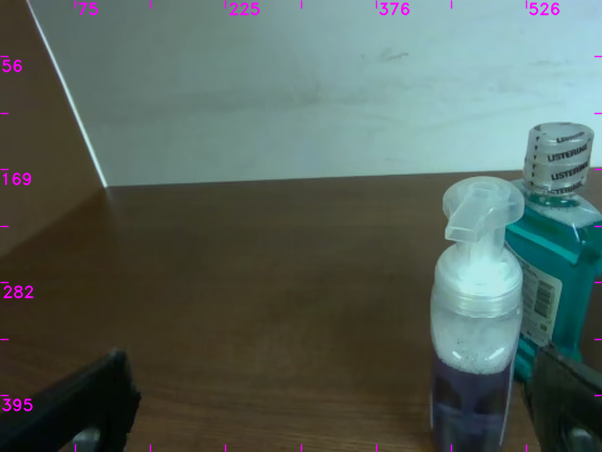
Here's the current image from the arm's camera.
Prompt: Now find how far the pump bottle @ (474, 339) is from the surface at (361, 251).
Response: 26.6 centimetres

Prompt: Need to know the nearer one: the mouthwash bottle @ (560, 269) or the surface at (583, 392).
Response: the surface at (583, 392)

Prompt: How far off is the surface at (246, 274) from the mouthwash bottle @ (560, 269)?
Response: 31.3 centimetres

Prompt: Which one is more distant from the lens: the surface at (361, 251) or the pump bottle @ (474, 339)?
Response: the surface at (361, 251)

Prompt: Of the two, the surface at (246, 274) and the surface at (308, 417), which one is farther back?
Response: the surface at (246, 274)

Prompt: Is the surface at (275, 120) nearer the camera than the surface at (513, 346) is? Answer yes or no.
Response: no

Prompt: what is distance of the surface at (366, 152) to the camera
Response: 60.7 centimetres

